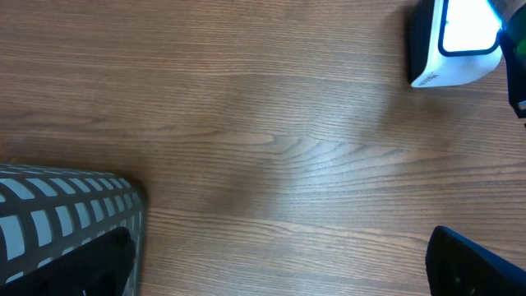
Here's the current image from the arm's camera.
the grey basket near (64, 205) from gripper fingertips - 7 in
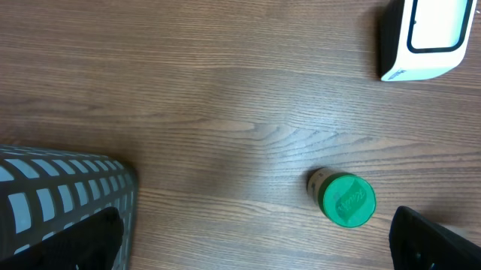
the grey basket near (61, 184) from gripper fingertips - 7 in
